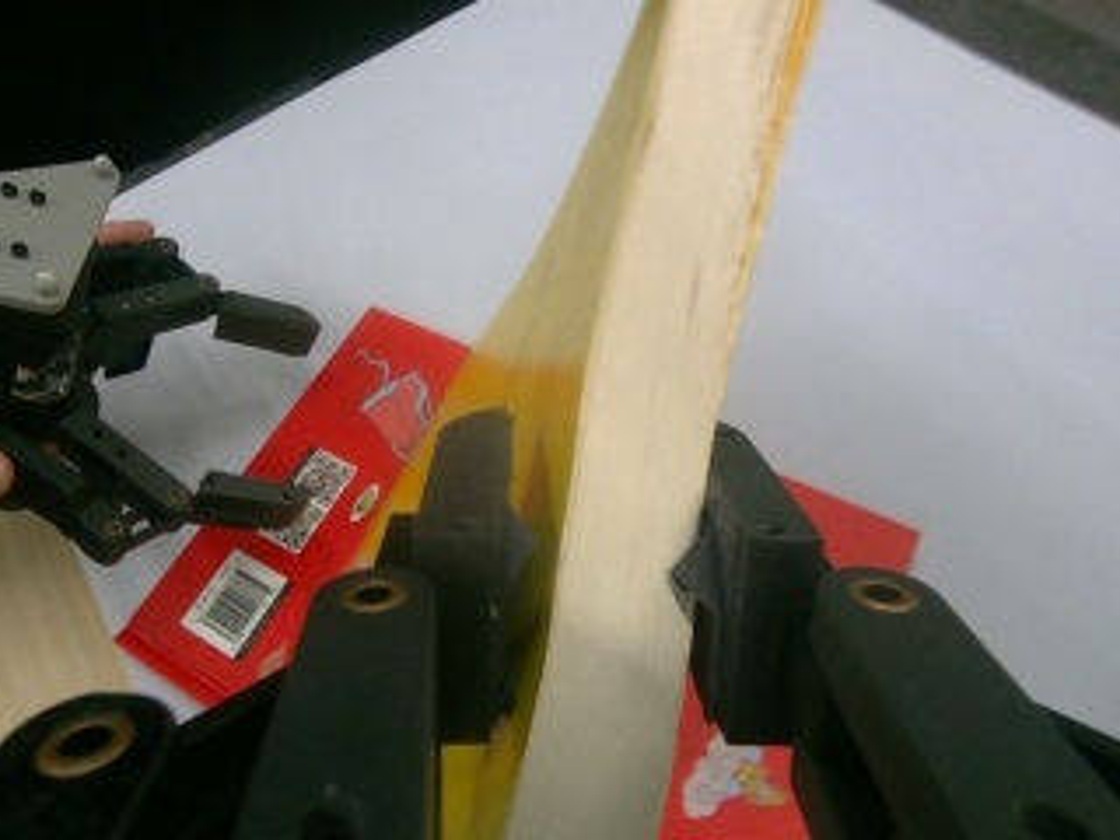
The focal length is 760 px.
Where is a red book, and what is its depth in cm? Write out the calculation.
Pixel: (211, 631)
Edge pixels: (175, 683), (441, 336)
Span in the image = sqrt((441 - 175)**2 + (683 - 336)**2) = 437 px
Real span ~ 17.1 cm
Depth = focal length * real span / span in the image = 760 * 17.1 / 437 = 29.7 cm
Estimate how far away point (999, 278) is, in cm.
32.9
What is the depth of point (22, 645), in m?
0.32
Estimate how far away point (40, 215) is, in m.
0.22
